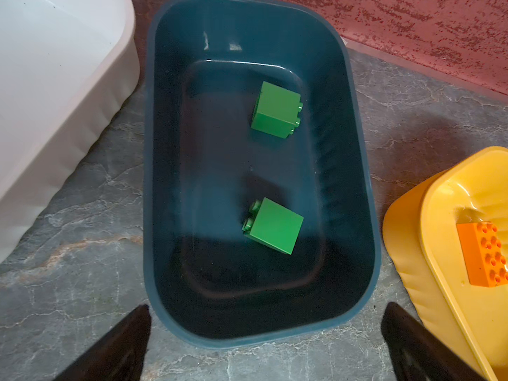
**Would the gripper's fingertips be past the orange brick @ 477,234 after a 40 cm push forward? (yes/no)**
Yes

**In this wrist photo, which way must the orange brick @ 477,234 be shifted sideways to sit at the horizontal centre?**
Left

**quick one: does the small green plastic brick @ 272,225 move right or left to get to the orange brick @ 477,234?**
Right

